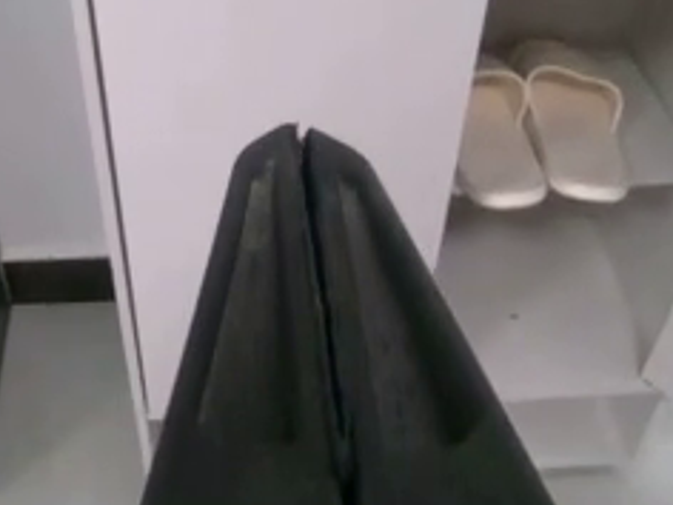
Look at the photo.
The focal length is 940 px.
When you look at this picture and think about how far things are from the camera, which would you say is nearer, the point at (x=178, y=164) or the point at (x=32, y=132)?
A: the point at (x=178, y=164)
B: the point at (x=32, y=132)
=> A
What's the distance to the point at (x=1, y=292) from the camera position?
A: 70 cm
B: 113 cm
=> B
Is the point at (x=84, y=252) less than 47 cm out from the lens?
A: No
B: Yes
=> A
how far apart the point at (x=32, y=132) and the point at (x=605, y=301)
A: 66 cm
B: 110 cm
C: 183 cm
=> A
please estimate depth for the point at (x=605, y=301)
A: 108 cm
B: 523 cm
C: 49 cm
D: 238 cm
=> A
I'd like the distance from the camera to the point at (x=586, y=486).
A: 449 cm
B: 110 cm
C: 223 cm
=> B
What's the length of the vector from the point at (x=1, y=292) to the point at (x=178, y=164)?
A: 54 cm
B: 107 cm
=> A
Depth of the point at (x=663, y=332) from the viewer?
A: 96 cm
B: 51 cm
C: 27 cm
D: 14 cm
=> A
